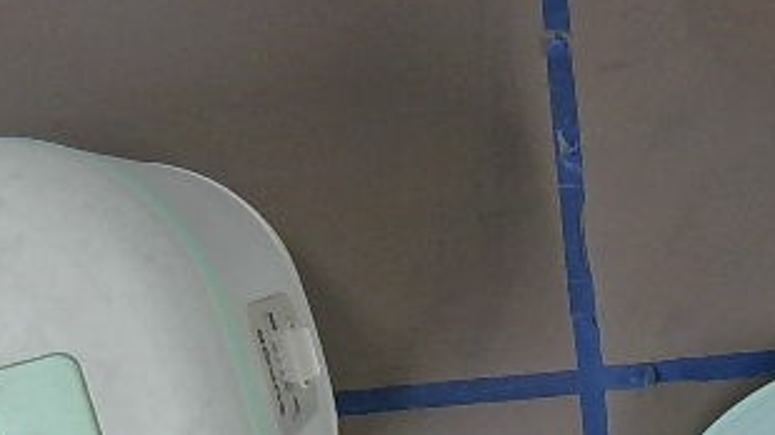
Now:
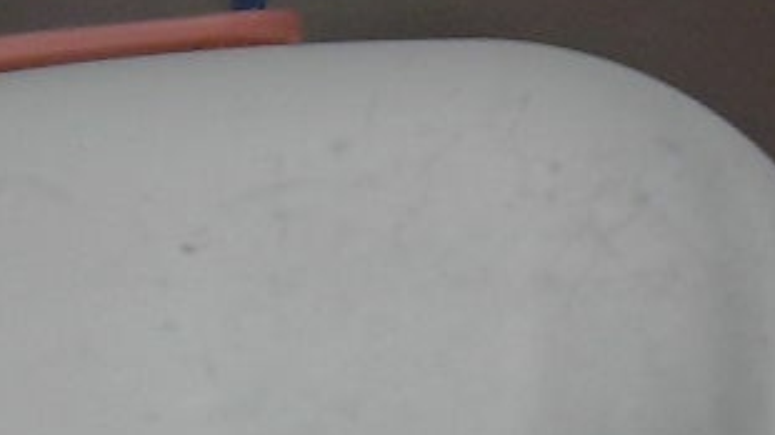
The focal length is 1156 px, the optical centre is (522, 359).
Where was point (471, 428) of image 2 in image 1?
out of view
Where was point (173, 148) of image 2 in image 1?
out of view
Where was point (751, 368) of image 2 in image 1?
[74, 279]
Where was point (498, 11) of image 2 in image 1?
[111, 117]
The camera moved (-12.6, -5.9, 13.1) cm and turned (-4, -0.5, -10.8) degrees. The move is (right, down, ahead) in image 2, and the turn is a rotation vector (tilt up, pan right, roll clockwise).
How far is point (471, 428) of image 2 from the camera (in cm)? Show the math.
Match in image 1: out of view, so can't triangulate
Estimated depth ≈ 14.4 cm
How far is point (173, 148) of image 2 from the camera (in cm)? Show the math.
Match in image 1: out of view, so can't triangulate
Estimated depth ≈ 14.4 cm
